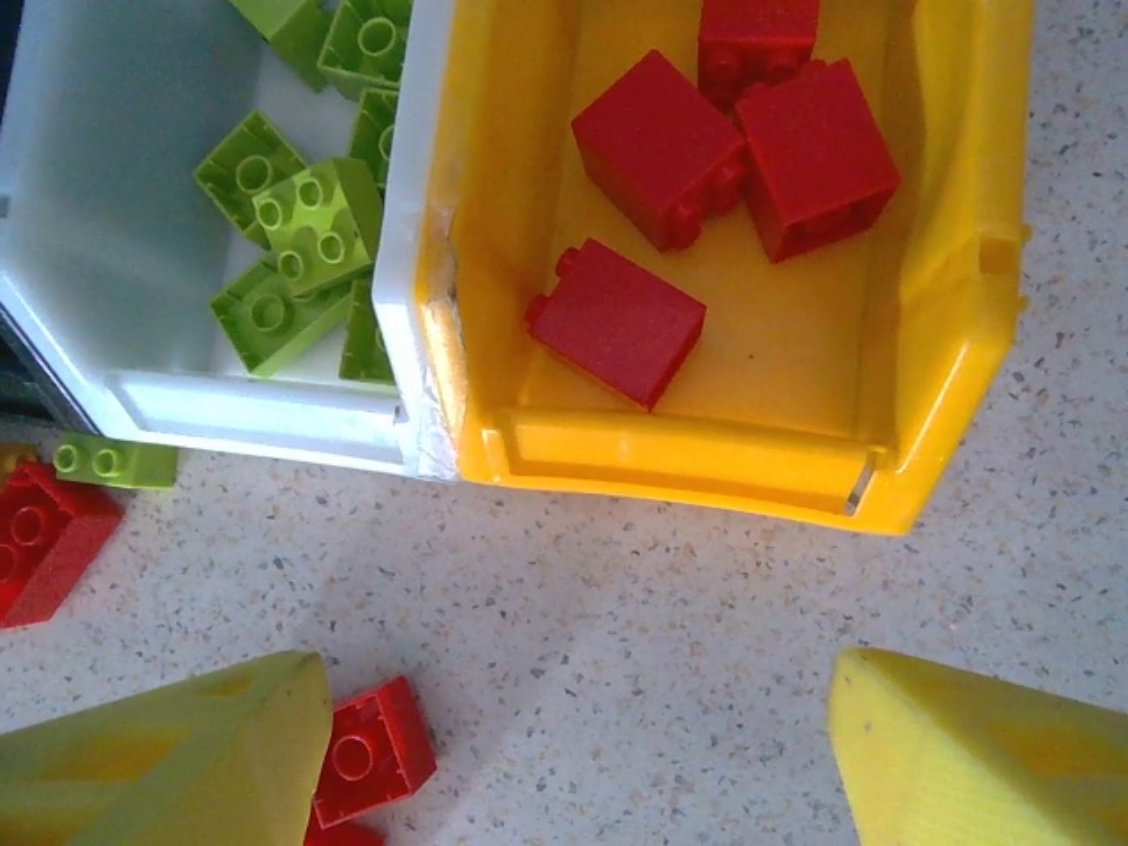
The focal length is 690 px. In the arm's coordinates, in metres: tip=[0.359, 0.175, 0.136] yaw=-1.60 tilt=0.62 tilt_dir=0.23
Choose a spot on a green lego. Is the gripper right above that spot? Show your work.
Green lego: pixel (115, 462)
Going straight down, the gripper lands at: (646, 597)
Gap right in the picture ≈ -0.172 m
Gap up in the picture ≈ 0.043 m
Picture right, in the arm's axes = (cos(yaw), sin(yaw)) = (cos(-1.60), sin(-1.60)) = (-0.029, -1.000)
Picture up, in the arm's axes = (-sin(yaw), cos(yaw)) = (1.000, -0.029)
Move = gap right * picture right + gap up * picture up = -0.172 * (-0.029, -1.000) + 0.043 * (1.000, -0.029) = (0.048, 0.171) m
New position = tip + move = (0.359, 0.175) + (0.048, 0.171) = (0.407, 0.346) m
Distance to move = sqrt(0.048^2 + 0.171^2) = 0.178 m
Lined up (within 0.02 m)? 0.178 >= 0.02, so no
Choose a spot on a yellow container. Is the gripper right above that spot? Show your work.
Yellow container: pixel (688, 462)
Going straight down, the gripper lands at: (646, 597)
Gap right in the picture ≈ 0.014 m
Gap up in the picture ≈ 0.037 m
Picture right, in the arm's axes = (cos(yaw), sin(yaw)) = (cos(-1.60), sin(-1.60)) = (-0.029, -1.000)
Picture up, in the arm's axes = (-sin(yaw), cos(yaw)) = (1.000, -0.029)
Move = gap right * picture right + gap up * picture up = 0.014 * (-0.029, -1.000) + 0.037 * (1.000, -0.029) = (0.037, -0.015) m
New position = tip + move = (0.359, 0.175) + (0.037, -0.015) = (0.396, 0.160) m
Distance to move = sqrt(0.037^2 + (-0.015)^2) = 0.040 m
Lined up (within 0.02 m)? 0.040 >= 0.02, so no
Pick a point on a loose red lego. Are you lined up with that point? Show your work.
Loose red lego: pixel (371, 753)
Going straight down, the gripper lands at: (646, 597)
Gap right in the picture ≈ -0.080 m
Gap up in the picture ≈ -0.044 m
Picture right, in the arm's axes = (cos(yaw), sin(yaw)) = (cos(-1.60), sin(-1.60)) = (-0.029, -1.000)
Picture up, in the arm's axes = (-sin(yaw), cos(yaw)) = (1.000, -0.029)
Move = gap right * picture right + gap up * picture up = -0.080 * (-0.029, -1.000) + (-0.044) * (1.000, -0.029) = (-0.042, 0.081) m
New position = tip + move = (0.359, 0.175) + (-0.042, 0.081) = (0.317, 0.256) m
Distance to move = sqrt((-0.042)^2 + 0.081^2) = 0.091 m
Lined up (within 0.02 m)? 0.091 >= 0.02, so no
